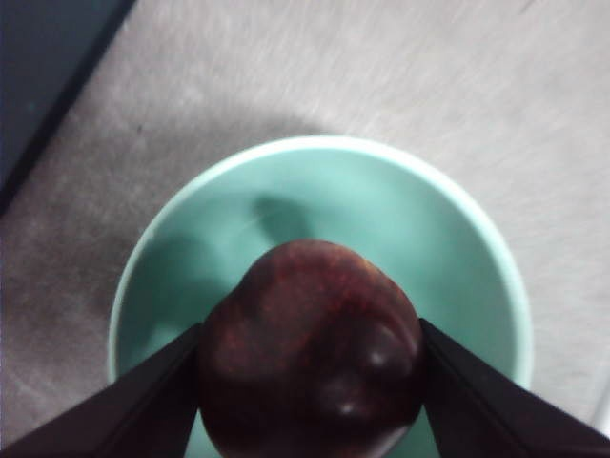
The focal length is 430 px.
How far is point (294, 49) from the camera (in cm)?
18.7
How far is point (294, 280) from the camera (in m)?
0.098
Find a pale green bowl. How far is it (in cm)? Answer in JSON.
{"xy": [360, 195], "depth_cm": 15.4}
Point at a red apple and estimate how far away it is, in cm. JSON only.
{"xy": [310, 355], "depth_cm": 8.8}
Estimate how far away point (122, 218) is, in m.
0.177
